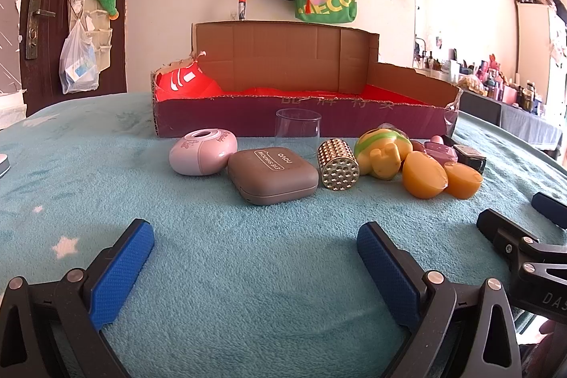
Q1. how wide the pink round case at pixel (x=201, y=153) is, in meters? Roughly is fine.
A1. 0.04 meters.

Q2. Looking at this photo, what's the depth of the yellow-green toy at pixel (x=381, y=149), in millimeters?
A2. 152 millimeters.

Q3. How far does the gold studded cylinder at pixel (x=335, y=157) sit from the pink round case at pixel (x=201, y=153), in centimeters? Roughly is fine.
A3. 8 centimeters.

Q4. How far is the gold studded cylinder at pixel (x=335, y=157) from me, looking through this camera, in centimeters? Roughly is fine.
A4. 15 centimeters.

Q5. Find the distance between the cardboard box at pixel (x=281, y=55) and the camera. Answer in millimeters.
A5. 444 millimeters.

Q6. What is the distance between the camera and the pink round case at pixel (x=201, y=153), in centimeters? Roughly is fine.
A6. 15 centimeters.

